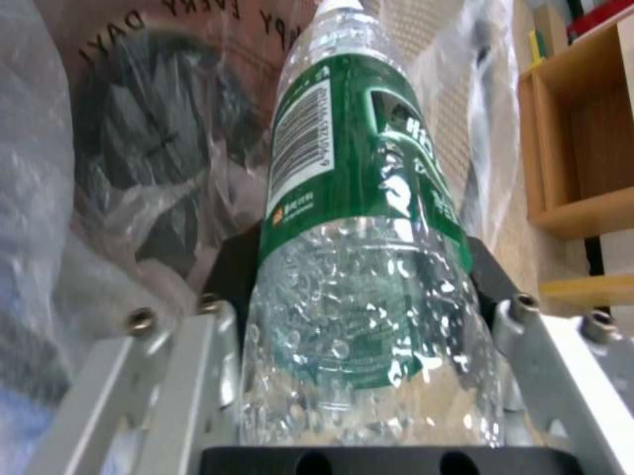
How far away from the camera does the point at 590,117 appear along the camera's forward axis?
3.661 ft

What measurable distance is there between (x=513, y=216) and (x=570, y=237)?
1.164 ft

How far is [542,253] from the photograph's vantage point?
105.2 cm

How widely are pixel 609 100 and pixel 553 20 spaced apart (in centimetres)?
40.5

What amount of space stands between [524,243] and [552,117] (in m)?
0.365

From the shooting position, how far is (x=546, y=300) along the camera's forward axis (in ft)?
3.300

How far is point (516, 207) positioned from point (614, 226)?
0.365m

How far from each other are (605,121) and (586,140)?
0.064 metres

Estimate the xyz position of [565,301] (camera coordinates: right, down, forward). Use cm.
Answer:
(83.3, 16.0, 107.6)

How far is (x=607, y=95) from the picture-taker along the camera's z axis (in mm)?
1081

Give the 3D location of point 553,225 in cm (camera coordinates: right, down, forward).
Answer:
(76.9, -3.1, 104.3)

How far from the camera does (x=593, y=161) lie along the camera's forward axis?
1.093 m

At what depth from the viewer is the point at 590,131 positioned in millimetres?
1112

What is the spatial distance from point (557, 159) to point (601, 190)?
6.85 inches

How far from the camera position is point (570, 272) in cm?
115.4

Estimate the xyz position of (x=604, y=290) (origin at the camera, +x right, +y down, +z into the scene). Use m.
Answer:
(0.833, 0.115, 0.931)

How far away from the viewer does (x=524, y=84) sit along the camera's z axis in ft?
3.591

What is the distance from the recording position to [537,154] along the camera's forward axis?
104.1cm
